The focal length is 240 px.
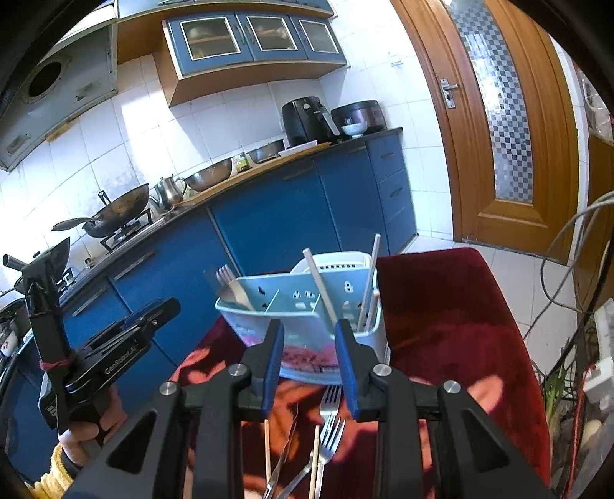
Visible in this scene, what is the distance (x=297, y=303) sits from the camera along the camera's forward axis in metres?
0.304

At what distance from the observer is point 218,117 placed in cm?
103.9

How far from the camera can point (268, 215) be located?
812mm

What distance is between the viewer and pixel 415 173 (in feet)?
4.441

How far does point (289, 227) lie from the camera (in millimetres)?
885

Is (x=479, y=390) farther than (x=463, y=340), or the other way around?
(x=463, y=340)

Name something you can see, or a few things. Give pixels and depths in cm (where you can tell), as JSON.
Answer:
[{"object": "blue caddy", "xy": [307, 307]}, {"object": "red cloth", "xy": [453, 307], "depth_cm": 31.8}]

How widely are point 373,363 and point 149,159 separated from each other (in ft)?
4.120

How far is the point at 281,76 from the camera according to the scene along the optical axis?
111.3 centimetres

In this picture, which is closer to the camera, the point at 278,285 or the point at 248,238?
the point at 278,285

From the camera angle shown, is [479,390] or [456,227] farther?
[456,227]

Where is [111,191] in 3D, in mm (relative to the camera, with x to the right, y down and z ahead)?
(-932, -358, 784)

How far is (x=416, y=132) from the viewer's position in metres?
1.173

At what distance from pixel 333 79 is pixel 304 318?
1778 millimetres

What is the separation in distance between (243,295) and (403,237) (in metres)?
1.394

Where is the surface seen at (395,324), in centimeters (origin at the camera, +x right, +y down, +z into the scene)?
(13.5, 8.8, 33.9)

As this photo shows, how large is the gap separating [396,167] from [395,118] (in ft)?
1.126

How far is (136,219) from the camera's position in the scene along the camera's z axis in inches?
29.16
